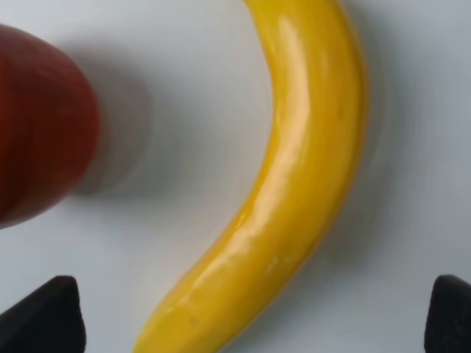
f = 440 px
If this photo were flipped left-to-right, would the banana @ x=294, y=184 be to the left or right of the apple @ x=37, y=125?
left
If you rotated the image a full 360 degrees, which side of the apple @ x=37, y=125 would the banana @ x=294, y=184 be on, left or right?
right
If you crop this photo a little at a time from the bottom edge, which of the banana @ x=294, y=184 or the apple @ x=37, y=125 gets cut off first?
the banana
